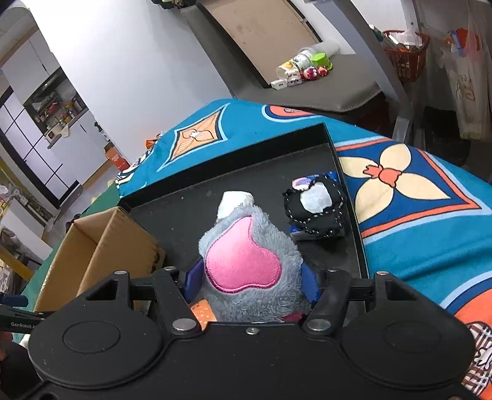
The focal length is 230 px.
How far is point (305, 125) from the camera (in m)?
0.352
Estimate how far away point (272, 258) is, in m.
0.115
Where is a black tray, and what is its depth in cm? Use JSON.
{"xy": [184, 212], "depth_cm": 33.9}
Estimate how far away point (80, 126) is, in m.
1.916
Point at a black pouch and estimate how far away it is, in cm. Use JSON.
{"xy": [315, 209], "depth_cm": 19.1}
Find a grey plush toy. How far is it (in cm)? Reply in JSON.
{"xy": [251, 268], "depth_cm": 11.3}
